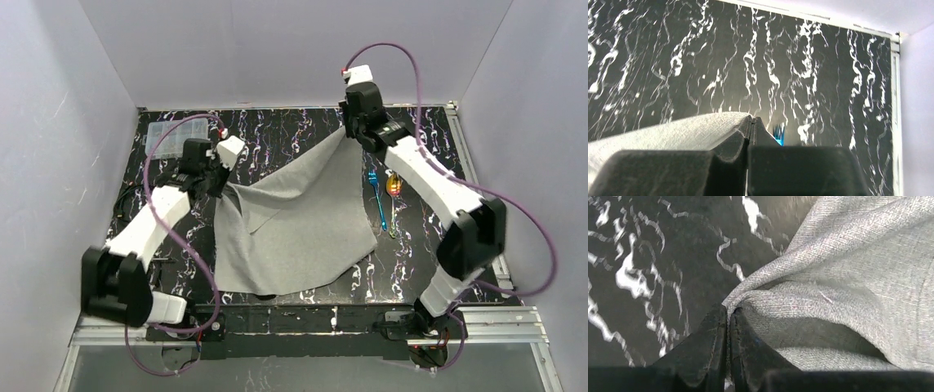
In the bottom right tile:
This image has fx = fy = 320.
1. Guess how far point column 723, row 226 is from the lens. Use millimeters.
around 266 millimeters
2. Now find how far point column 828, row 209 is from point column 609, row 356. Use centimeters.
around 23.8 centimeters
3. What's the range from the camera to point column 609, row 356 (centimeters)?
around 29.9 centimeters
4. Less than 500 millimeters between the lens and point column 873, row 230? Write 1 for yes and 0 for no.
1
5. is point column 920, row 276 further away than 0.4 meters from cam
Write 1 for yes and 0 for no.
0
